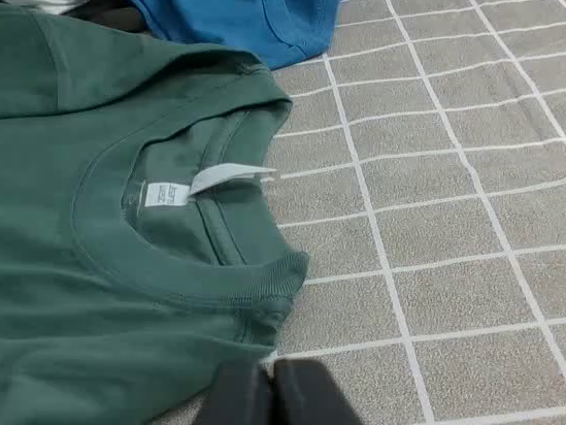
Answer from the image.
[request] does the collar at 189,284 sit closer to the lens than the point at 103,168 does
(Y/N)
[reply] Y.
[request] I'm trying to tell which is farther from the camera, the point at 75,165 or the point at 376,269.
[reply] The point at 75,165.
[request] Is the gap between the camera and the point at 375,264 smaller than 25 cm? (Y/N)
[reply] N.
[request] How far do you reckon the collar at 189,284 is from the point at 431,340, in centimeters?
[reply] ~10.0 cm.
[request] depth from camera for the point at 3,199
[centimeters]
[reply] ~44.8 cm.
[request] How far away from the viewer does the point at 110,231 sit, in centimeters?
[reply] ~41.8 cm.
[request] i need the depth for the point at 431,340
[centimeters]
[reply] ~34.5 cm.
